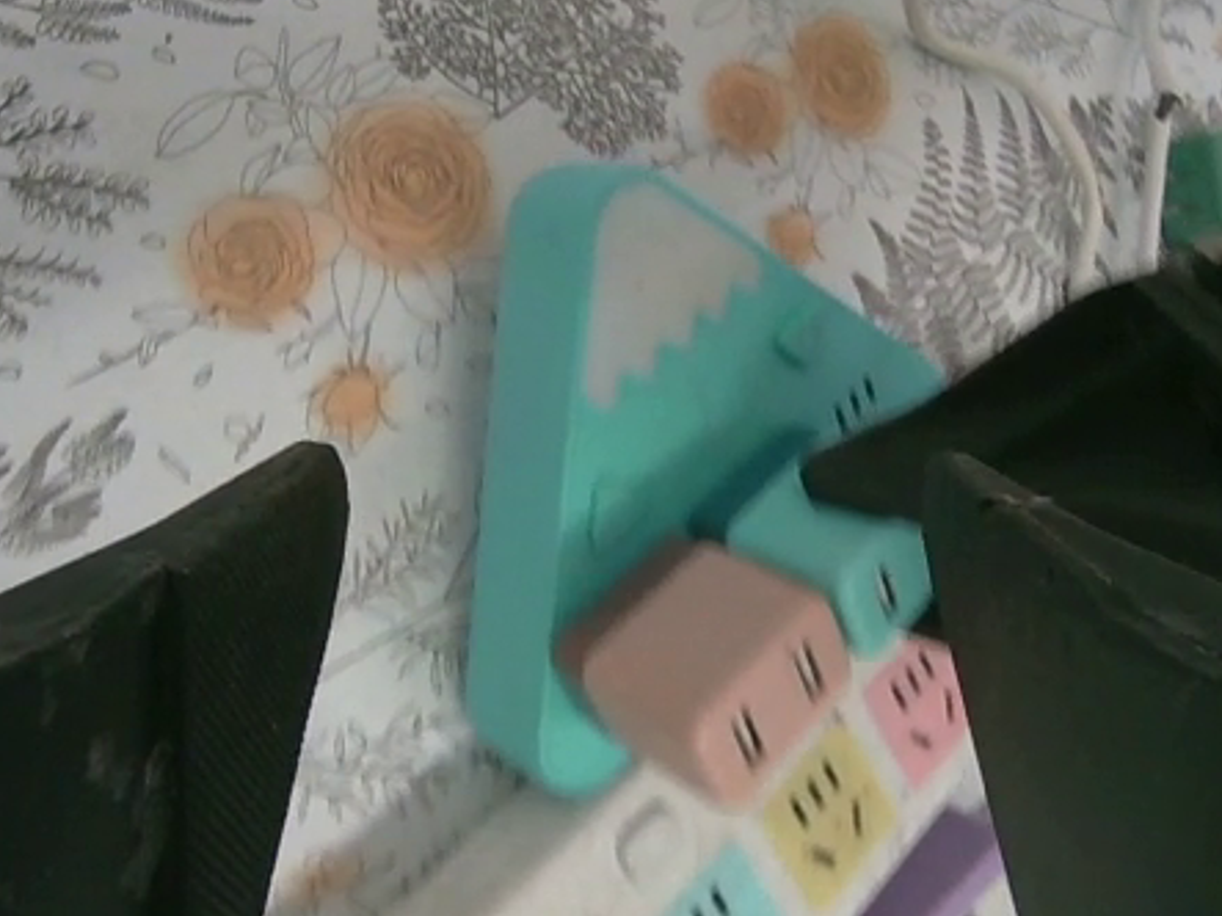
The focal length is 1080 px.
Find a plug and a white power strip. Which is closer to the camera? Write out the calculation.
Plug: pixel (707, 663), depth ≈ 20.0 cm
White power strip: pixel (635, 889), depth ≈ 23.6 cm
Comparison: 20.0 < 23.6
Answer: plug
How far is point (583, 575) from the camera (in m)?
0.222
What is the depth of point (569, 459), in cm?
22.0
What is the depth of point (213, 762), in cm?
10.4
